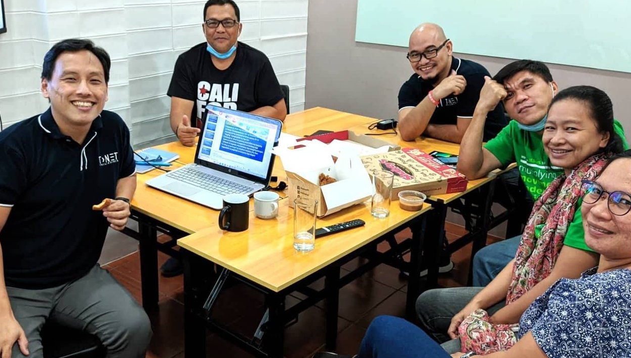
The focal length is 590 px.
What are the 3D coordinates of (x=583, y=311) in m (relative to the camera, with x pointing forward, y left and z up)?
(1.22, -0.55, -0.27)

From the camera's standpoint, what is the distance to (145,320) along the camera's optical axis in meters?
1.93

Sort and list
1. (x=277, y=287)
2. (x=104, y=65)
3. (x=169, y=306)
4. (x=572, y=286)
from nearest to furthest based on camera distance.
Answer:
(x=572, y=286), (x=277, y=287), (x=104, y=65), (x=169, y=306)

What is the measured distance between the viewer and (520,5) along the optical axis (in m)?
3.43

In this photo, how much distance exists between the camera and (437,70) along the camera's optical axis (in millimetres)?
3047

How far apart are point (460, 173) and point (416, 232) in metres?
0.37

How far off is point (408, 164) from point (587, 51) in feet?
5.04

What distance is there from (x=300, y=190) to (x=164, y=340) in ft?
3.44

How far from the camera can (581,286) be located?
1.27m

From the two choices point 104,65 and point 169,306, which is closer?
point 104,65

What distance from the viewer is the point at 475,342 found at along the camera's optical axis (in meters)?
1.68

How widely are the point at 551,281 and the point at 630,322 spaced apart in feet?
1.79

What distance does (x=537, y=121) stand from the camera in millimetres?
2329

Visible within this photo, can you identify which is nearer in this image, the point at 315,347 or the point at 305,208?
the point at 305,208

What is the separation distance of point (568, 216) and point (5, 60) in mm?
2435

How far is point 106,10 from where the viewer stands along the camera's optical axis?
2.91 meters

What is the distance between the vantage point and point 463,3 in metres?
3.63

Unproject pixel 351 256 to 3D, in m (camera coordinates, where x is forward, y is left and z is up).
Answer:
(1.99, -0.12, -0.26)

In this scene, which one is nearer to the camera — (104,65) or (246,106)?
(104,65)

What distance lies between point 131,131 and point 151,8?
2.29ft

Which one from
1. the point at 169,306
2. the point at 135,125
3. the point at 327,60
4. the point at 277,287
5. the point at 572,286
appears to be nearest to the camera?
the point at 572,286

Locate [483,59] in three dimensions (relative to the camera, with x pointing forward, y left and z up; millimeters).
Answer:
(3644, -1040, 739)

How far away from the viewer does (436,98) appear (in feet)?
9.49
